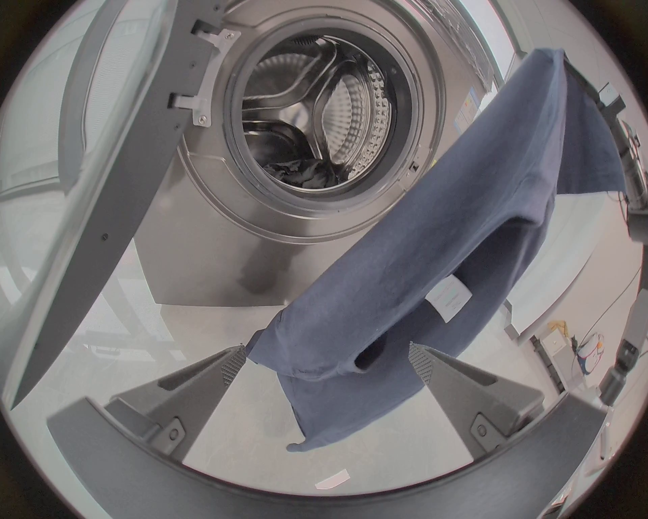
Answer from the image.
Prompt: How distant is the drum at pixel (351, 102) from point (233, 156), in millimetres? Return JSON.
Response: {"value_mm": 427}

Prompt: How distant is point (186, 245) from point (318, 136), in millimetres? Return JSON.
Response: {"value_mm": 462}

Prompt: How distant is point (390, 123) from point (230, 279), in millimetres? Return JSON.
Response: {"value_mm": 470}

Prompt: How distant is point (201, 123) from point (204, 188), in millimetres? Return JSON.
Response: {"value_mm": 90}

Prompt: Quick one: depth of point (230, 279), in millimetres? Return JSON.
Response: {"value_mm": 348}

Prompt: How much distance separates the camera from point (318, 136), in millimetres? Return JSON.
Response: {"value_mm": 465}

